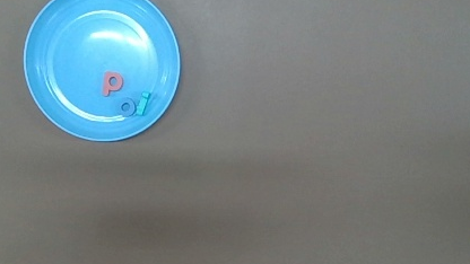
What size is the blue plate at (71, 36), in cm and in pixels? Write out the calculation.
Actual size ≈ 20.0 cm
Opposite edges: (45, 6), (159, 119)
Apparent size = √((159 − 45)² + (119 − 6)²) = 161 px
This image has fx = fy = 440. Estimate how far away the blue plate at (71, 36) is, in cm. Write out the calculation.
Distance from the camera = focal length × actual size / apparent size = 440 × 20.0 / 161 = 54.7 cm
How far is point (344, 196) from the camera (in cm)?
60.8
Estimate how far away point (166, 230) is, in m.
0.613
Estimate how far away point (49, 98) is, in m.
0.569
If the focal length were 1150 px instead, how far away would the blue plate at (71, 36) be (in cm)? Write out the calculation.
Distance from the camera = focal length × actual size / apparent size = 1150 × 20.0 / 161 = 142.9 cm
